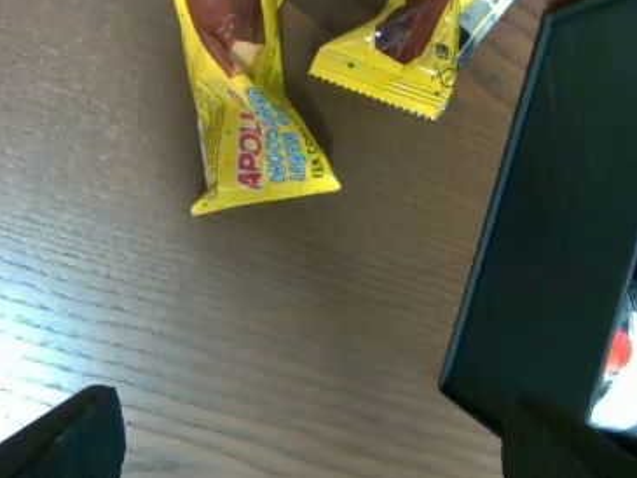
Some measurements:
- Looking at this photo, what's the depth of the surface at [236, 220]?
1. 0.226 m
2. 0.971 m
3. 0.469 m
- 1
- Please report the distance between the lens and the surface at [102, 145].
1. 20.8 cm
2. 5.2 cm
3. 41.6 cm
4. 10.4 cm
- 1
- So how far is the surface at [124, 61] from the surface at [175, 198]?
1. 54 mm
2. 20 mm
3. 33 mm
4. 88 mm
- 1
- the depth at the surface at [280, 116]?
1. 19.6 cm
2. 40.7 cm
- 1
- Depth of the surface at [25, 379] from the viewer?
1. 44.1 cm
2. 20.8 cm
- 2
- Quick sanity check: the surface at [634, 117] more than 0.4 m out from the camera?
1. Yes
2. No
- 2
